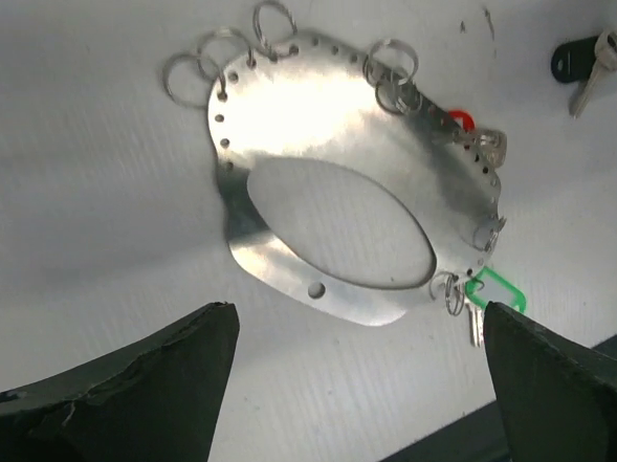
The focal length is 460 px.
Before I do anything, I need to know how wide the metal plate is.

It measures about 105 mm.

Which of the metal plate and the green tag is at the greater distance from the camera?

That would be the green tag.

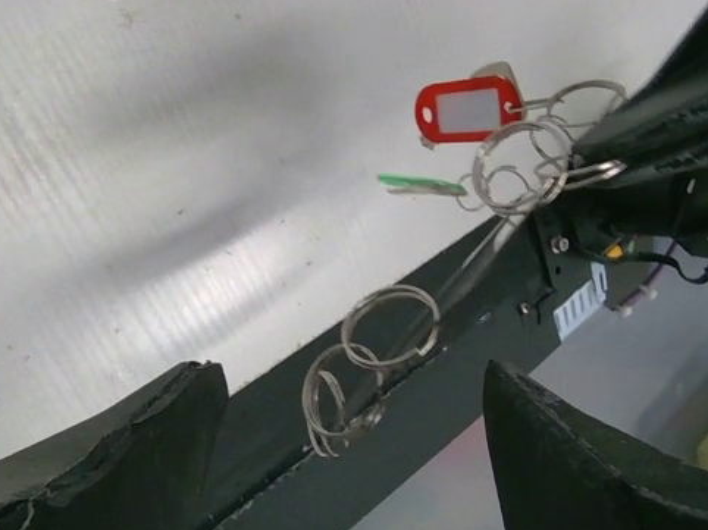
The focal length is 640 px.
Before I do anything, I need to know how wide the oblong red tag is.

It measures about 22 mm.

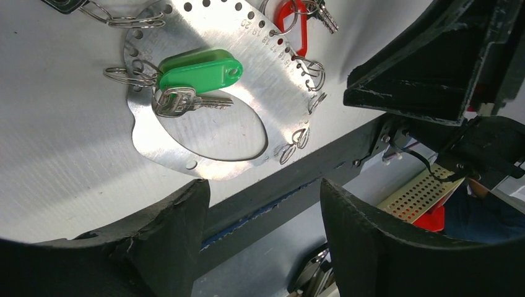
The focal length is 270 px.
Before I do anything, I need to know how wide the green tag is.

It measures about 22 mm.

